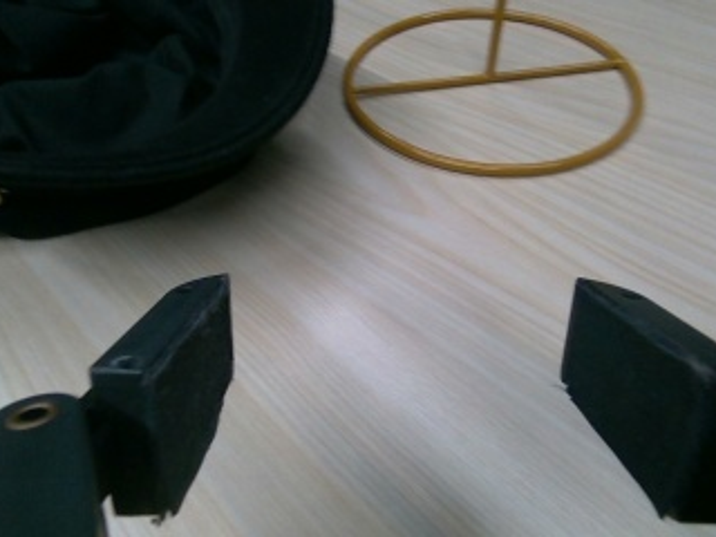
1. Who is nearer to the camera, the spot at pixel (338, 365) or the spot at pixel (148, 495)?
The spot at pixel (148, 495)
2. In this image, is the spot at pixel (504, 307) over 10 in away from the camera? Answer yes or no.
No
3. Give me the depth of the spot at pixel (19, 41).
~9.1 in
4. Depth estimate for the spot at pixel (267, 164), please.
~9.1 in
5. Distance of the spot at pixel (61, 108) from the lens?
~8.4 in
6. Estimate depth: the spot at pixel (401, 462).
~5.7 in
